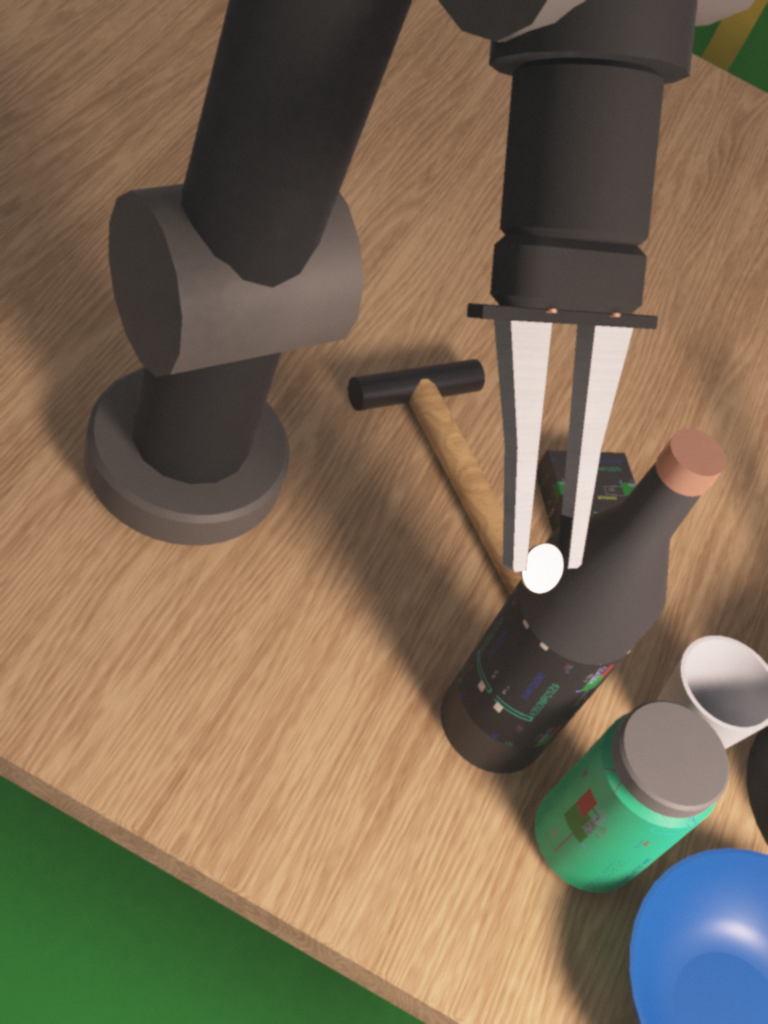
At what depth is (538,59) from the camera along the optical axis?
1.718 ft

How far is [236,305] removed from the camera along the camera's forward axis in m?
0.727

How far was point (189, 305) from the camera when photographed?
2.335ft

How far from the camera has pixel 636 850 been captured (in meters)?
0.763

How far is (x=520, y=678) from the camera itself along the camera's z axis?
77.0cm

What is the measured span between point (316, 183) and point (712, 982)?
0.539 metres

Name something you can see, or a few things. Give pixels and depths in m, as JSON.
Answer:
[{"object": "coin", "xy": [542, 568], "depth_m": 0.576}, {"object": "jar", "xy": [632, 796], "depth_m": 0.736}]

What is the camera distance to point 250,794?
79.9 centimetres

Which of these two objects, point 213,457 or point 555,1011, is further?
point 213,457

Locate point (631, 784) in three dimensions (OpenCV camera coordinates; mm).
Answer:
(139, 153, 729)

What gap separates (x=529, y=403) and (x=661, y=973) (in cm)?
42.8

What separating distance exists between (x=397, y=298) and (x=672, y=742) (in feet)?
1.619

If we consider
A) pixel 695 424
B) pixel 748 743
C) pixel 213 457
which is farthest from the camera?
pixel 695 424

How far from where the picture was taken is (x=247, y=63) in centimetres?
61.8

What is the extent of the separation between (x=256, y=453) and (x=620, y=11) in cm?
47.6

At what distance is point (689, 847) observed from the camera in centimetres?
86.4

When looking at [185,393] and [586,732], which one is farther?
[586,732]

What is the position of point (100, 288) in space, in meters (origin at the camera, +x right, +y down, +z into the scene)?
(-0.221, -0.174, 1.007)
